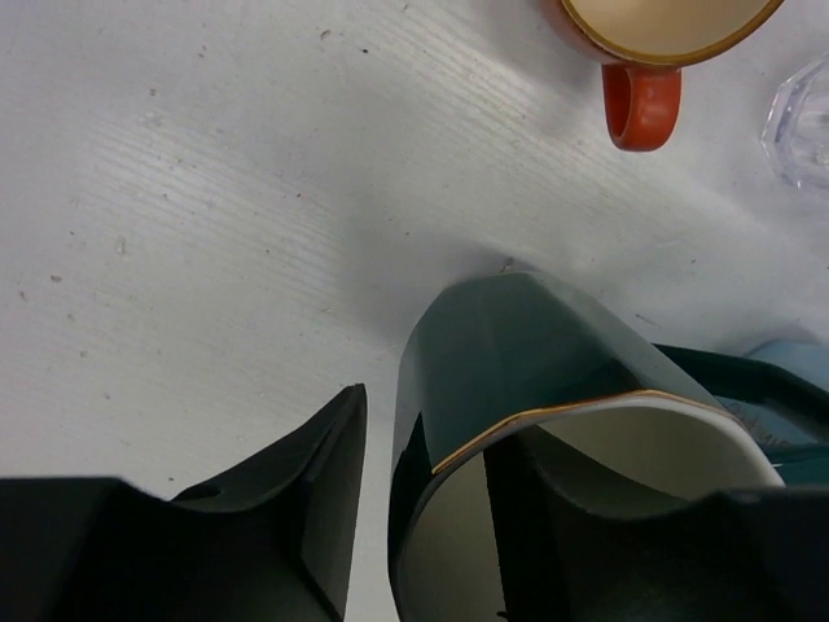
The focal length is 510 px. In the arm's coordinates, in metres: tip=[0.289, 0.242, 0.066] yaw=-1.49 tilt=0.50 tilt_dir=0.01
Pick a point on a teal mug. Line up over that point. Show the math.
Teal mug: pixel (518, 376)
Going straight down, the gripper lands at: (419, 380)
Offset right in the picture ≈ 0.020 m
Offset up in the picture ≈ 0.020 m
Picture right, in the arm's axes = (cos(yaw), sin(yaw)) = (cos(-1.49), sin(-1.49)) = (0.081, -0.997)
Picture up, in the arm's axes = (-sin(yaw), cos(yaw)) = (0.997, 0.081)
Move = offset right * picture right + offset up * picture up = 0.020 * (0.081, -0.997) + 0.020 * (0.997, 0.081) = (0.022, -0.018) m
Goal = tip + move = (0.289, 0.242) + (0.022, -0.018) = (0.311, 0.224) m
Length of the move = sqrt(0.022^2 + (-0.018)^2) = 0.028 m
Lined up to begin with (within 0.02 m)? 0.028 >= 0.02, so no
